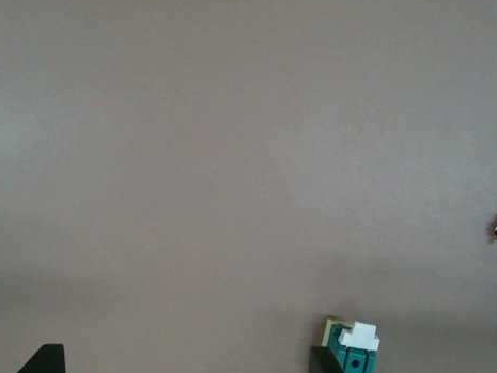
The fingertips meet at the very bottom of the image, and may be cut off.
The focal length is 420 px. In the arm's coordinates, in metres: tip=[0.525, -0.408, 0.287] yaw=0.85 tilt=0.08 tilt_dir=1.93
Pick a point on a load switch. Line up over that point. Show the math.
Load switch: at (355, 358)
Spot straight below the gripper: (193, 265)
Offset right in the image: about 0.165 m
Offset up in the image: about -0.096 m
Image right, in the arm's axes = (cos(yaw), sin(yaw)) = (cos(0.85), sin(0.85)) = (0.660, 0.751)
Image up, in the arm's axes = (-sin(yaw), cos(yaw)) = (-0.751, 0.660)
Move = offset right * image right + offset up * image up = 0.165 * (0.660, 0.751) + (-0.096) * (-0.751, 0.660) = (0.181, 0.061) m
Target = tip + move = (0.525, -0.408) + (0.181, 0.061) = (0.706, -0.347) m
Length of the move = sqrt(0.181^2 + 0.061^2) = 0.191 m
Already lined up (within 0.02 m)? 0.191 >= 0.02, so no
